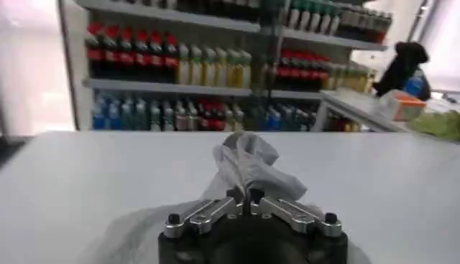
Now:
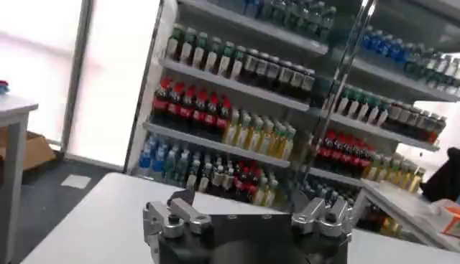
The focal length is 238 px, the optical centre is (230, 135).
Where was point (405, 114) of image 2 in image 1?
[355, 17]
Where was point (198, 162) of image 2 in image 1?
[157, 110]
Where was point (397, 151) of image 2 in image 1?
[351, 58]
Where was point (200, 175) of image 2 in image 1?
[162, 123]
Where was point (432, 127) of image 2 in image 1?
[381, 26]
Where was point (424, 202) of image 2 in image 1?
[377, 99]
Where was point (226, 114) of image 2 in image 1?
[174, 51]
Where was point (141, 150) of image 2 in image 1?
[91, 111]
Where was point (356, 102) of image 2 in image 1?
[306, 13]
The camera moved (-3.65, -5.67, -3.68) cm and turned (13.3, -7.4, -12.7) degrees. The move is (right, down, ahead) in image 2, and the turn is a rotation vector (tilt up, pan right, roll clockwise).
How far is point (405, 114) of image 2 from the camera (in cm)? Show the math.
Match in image 1: (355, 17)
Lens distortion: small
Corrected for the turn = (355, 17) rotated by (-13.3, 7.4, 12.7) degrees = (404, 106)
Disparity in y = 106 − 114 = -8 px, too small to triangulate
Depth by eye ≈ 151.0 cm
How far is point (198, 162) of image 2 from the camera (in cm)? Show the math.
Match in image 1: (157, 110)
Lens distortion: small
Corrected for the turn = (157, 110) rotated by (-13.3, 7.4, 12.7) degrees = (191, 153)
Disparity in y = 153 − 162 = -9 px, too small to triangulate
Depth by eye ≈ 139.1 cm
